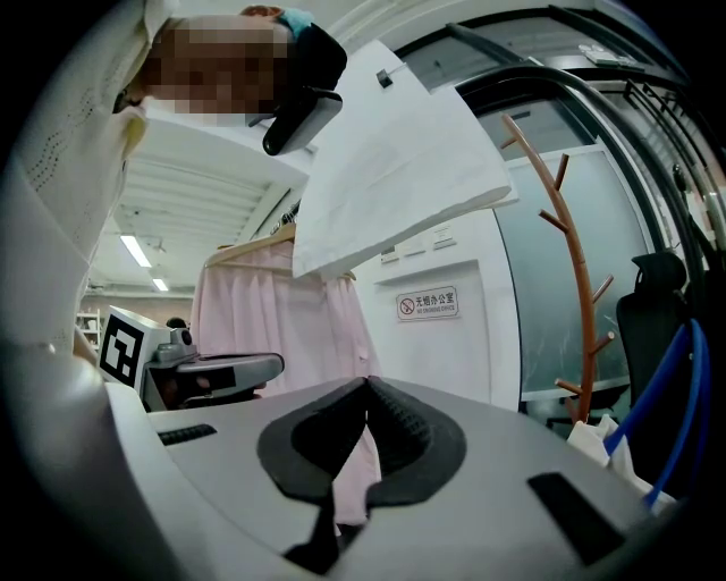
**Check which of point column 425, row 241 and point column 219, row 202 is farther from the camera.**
Point column 219, row 202

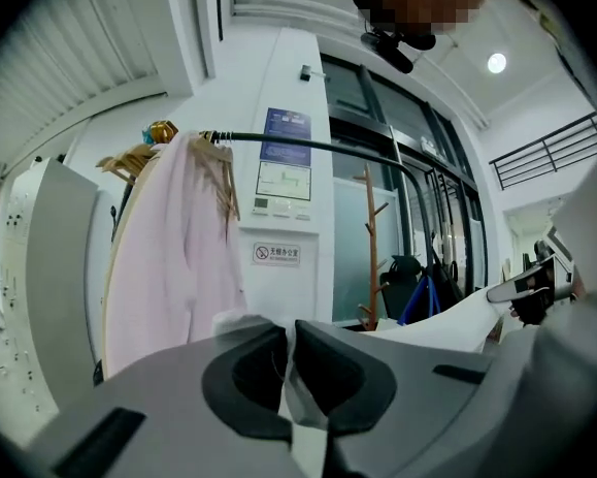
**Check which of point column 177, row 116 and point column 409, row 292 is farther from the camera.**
Point column 409, row 292

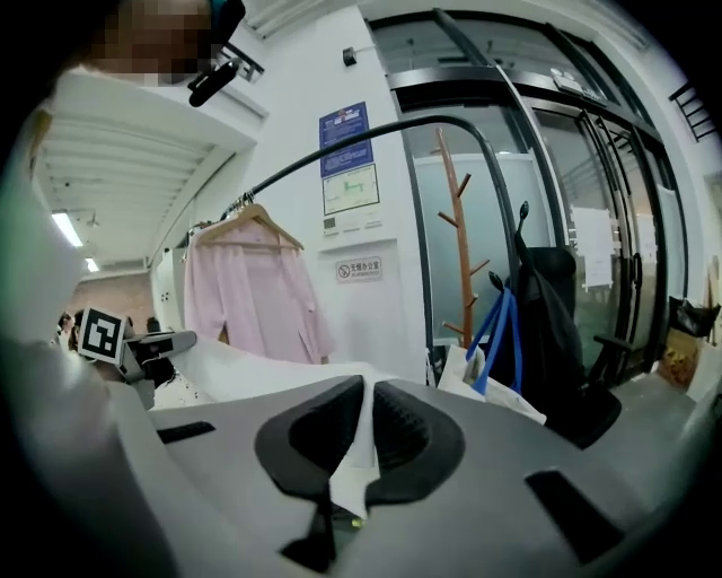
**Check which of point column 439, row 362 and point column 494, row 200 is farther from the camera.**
Point column 439, row 362

